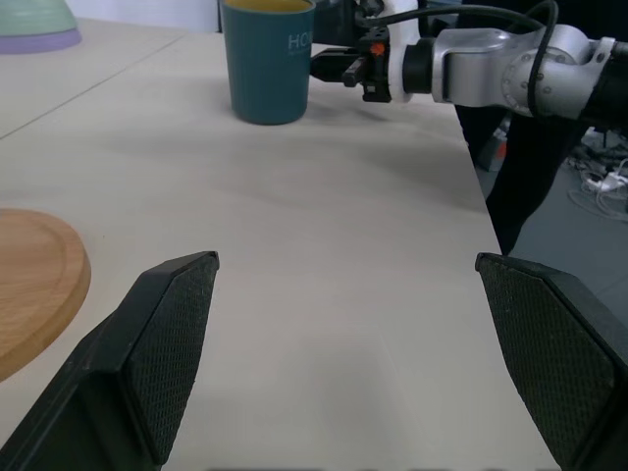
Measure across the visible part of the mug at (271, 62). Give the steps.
Physical size ≈ 7.8 cm
Endpoints: (227, 62), (309, 62)
Size in the image = 309 - 227 = 82 px
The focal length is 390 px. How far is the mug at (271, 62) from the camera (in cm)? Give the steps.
Depth = focal length × physical size / size in the image = 390 × 7.8 / 82 = 37.1 cm
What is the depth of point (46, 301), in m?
0.194
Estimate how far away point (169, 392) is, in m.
0.071
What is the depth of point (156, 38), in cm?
60.5
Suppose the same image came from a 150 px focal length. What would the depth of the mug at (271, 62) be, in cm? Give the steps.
Depth = focal length × physical size / size in the image = 150 × 7.8 / 82 = 14.3 cm
